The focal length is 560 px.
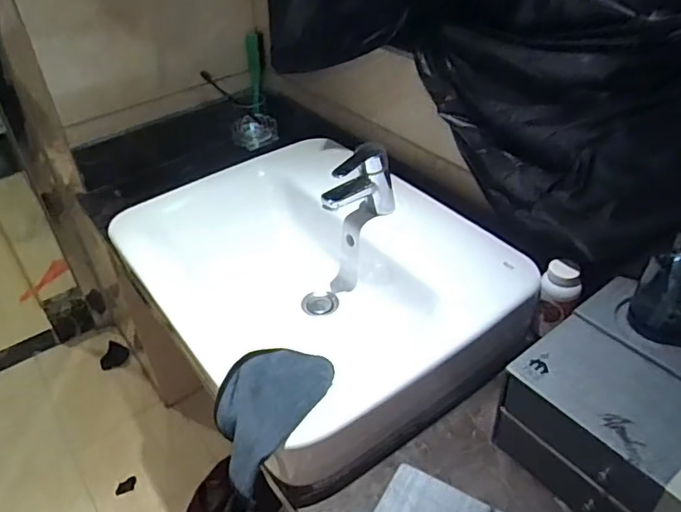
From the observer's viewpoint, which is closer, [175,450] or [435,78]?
[435,78]

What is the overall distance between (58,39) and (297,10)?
451 mm

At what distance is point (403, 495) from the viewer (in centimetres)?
55.0

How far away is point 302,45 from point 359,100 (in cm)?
14.5

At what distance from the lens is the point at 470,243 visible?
2.664 ft

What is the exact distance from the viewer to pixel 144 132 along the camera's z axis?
1.17 m

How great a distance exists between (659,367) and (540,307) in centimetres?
19.0

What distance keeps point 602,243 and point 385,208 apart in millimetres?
316

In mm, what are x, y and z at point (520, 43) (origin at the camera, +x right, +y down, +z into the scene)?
(204, -241, 628)

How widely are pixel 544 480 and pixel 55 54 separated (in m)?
1.05

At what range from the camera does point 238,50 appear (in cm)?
120.8

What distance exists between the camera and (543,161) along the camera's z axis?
27.02 inches

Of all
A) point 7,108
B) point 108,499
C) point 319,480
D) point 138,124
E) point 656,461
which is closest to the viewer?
point 656,461

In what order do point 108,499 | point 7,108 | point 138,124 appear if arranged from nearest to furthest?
1. point 138,124
2. point 108,499
3. point 7,108

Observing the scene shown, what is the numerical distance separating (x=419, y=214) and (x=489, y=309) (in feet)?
0.63

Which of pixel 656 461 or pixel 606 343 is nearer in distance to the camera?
pixel 656 461

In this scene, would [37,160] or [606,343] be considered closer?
[606,343]

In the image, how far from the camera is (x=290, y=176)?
983 millimetres

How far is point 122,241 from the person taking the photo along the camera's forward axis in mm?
898

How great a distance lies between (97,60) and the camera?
3.485 feet

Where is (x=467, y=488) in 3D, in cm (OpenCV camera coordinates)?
(14.0, 25.5, 61.8)

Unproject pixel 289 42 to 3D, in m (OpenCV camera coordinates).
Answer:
(-0.092, -0.384, 0.994)

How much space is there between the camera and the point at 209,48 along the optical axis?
117.0 cm
